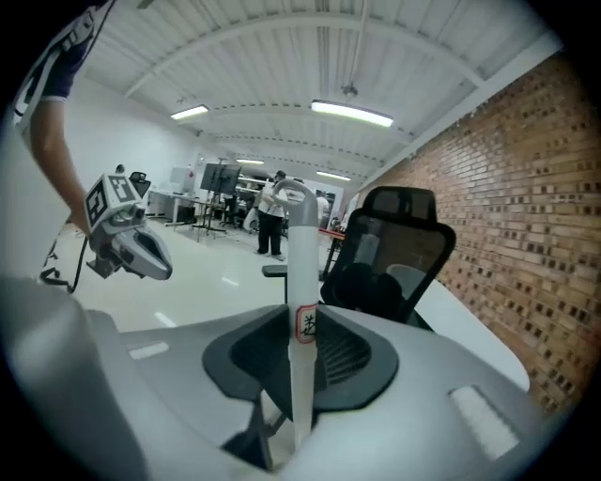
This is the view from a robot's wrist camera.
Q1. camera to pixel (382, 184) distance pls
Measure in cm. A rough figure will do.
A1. approx. 301 cm

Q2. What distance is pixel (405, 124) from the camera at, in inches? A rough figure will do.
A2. approx. 67 in

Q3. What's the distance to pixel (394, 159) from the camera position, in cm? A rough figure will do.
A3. approx. 247 cm

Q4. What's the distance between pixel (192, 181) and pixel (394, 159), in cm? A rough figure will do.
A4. approx. 513 cm

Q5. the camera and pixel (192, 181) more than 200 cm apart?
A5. yes

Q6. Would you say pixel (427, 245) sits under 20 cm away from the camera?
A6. no

